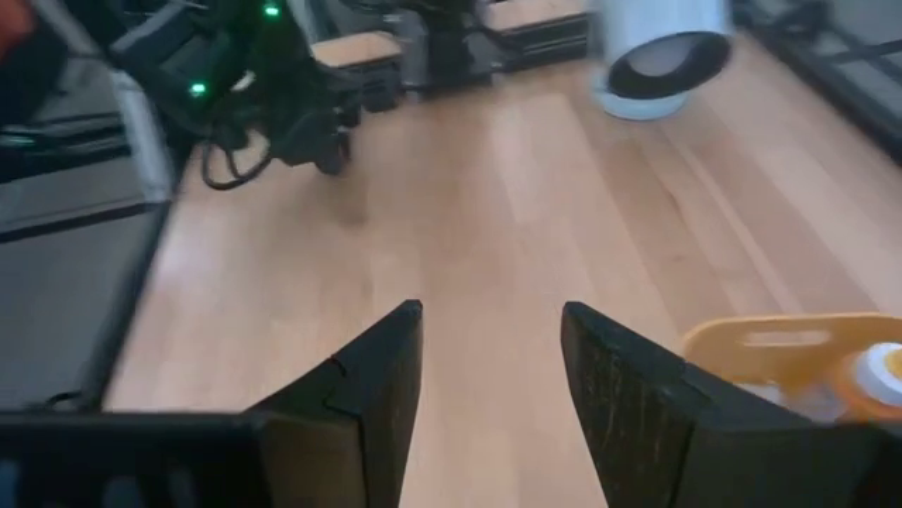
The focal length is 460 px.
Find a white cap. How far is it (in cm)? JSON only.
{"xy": [878, 366], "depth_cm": 21.6}
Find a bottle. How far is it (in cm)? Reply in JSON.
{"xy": [856, 395], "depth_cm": 22.5}
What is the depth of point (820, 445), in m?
0.041
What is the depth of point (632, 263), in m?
0.384
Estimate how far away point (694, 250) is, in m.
0.382
